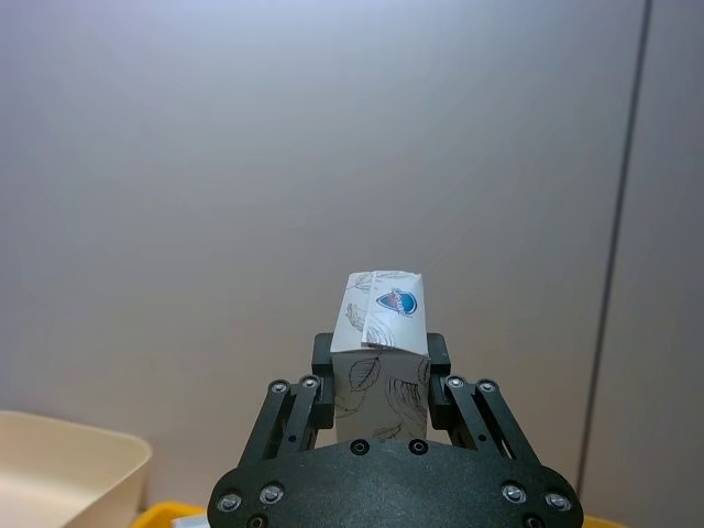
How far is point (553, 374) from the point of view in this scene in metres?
0.425

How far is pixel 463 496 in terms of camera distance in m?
0.106

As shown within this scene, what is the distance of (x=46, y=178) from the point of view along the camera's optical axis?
0.536 m

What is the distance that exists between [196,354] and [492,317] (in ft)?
1.078

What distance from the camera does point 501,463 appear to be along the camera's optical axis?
0.115m

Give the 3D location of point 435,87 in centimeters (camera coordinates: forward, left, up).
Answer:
(44.8, -8.4, 18.4)

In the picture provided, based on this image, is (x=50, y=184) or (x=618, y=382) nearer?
(x=618, y=382)

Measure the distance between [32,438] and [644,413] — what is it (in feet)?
2.216

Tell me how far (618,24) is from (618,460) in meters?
0.423

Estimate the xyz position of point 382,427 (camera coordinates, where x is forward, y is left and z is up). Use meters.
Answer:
(0.163, -0.011, -0.062)

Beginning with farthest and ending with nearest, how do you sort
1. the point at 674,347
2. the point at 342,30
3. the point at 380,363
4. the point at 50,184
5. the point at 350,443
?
the point at 50,184 → the point at 342,30 → the point at 674,347 → the point at 380,363 → the point at 350,443

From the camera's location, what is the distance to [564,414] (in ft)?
1.385

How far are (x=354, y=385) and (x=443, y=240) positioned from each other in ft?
1.025

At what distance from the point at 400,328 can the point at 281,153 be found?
0.365 m

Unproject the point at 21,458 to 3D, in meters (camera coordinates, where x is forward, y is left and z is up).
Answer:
(0.513, 0.398, -0.233)

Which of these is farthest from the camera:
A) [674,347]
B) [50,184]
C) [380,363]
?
[50,184]

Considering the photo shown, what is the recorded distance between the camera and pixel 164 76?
0.506 meters

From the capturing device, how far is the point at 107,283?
0.516 m

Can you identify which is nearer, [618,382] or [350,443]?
[350,443]

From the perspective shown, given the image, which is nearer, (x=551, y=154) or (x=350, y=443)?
(x=350, y=443)

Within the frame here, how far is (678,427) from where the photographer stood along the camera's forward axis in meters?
0.403

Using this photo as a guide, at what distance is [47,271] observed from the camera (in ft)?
1.750

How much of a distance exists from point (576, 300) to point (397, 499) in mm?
379
